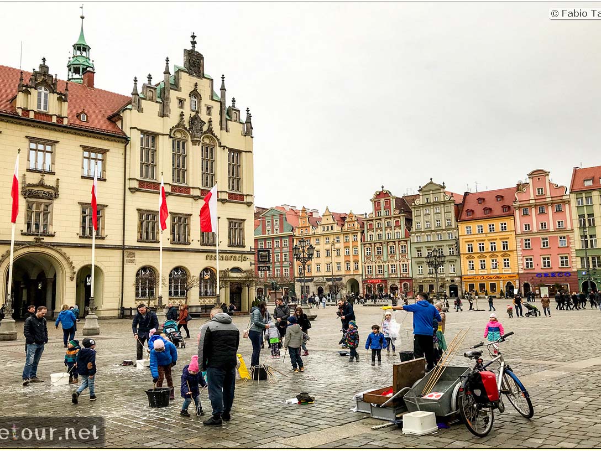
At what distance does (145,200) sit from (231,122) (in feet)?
37.0

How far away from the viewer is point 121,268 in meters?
37.9

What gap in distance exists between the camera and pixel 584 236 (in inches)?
2563

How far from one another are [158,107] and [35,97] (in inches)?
371

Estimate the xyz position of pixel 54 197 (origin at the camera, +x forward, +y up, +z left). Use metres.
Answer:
(34.95, 1.92, 17.13)

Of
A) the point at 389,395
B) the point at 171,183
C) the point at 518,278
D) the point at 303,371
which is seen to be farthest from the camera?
the point at 518,278

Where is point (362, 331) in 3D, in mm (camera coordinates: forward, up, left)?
(25279, -5350, -3120)

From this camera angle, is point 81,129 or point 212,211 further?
point 81,129

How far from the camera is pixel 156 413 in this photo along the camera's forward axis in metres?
8.58

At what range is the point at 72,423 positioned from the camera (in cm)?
793

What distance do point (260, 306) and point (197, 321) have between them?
1928cm

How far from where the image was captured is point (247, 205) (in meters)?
46.3

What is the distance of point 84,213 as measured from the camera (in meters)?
36.6

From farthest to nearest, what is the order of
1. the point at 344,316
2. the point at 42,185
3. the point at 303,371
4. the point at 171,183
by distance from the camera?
1. the point at 171,183
2. the point at 42,185
3. the point at 344,316
4. the point at 303,371

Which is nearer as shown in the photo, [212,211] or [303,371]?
[303,371]

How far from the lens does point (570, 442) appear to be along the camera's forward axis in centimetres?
644

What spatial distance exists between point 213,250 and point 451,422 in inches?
1456

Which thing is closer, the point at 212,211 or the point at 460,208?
the point at 212,211

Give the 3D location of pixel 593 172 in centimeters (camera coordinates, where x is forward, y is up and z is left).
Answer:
(6404, 677, -3742)

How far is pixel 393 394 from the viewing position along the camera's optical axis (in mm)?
7675

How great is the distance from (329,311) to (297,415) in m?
42.2

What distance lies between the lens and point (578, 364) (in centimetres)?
1276

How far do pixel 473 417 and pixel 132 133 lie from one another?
37402 mm
